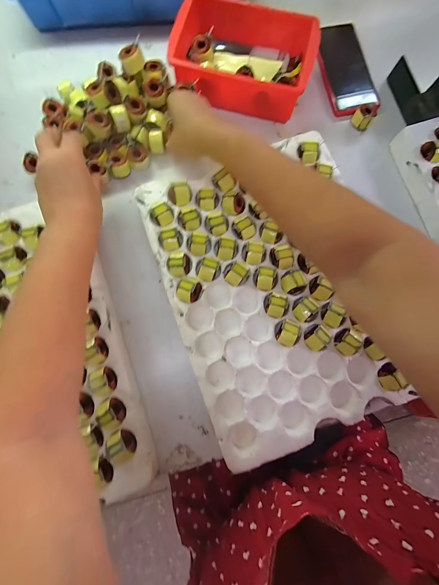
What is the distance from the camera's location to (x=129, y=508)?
3.066 feet

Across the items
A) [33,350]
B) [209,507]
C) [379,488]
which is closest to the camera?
[33,350]

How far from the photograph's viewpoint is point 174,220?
33.0 cm

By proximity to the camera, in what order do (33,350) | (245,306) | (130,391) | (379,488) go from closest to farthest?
(33,350) → (379,488) → (130,391) → (245,306)

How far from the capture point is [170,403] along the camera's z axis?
0.321 meters

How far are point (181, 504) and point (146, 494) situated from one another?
713 mm

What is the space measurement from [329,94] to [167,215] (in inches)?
13.51

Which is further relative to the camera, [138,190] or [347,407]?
[138,190]

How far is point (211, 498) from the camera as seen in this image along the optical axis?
0.384 meters

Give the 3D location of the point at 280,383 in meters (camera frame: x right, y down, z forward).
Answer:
(0.080, 0.118, 0.313)

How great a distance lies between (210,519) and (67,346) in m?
0.369

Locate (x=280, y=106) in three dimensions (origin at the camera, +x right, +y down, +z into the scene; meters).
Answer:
(0.091, -0.280, 0.362)

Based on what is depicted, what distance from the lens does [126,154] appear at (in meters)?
0.357

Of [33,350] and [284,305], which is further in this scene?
[284,305]

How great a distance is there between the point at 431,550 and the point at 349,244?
199 mm

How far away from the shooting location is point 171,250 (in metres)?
0.320

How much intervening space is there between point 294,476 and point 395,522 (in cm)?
12.8

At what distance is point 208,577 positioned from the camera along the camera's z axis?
0.204m

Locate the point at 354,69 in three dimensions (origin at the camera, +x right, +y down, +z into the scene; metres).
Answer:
(0.232, -0.382, 0.412)

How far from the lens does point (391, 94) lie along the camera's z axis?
0.405 m

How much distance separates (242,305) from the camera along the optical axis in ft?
1.096

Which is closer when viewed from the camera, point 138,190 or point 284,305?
point 284,305

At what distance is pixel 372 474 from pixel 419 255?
0.230 metres
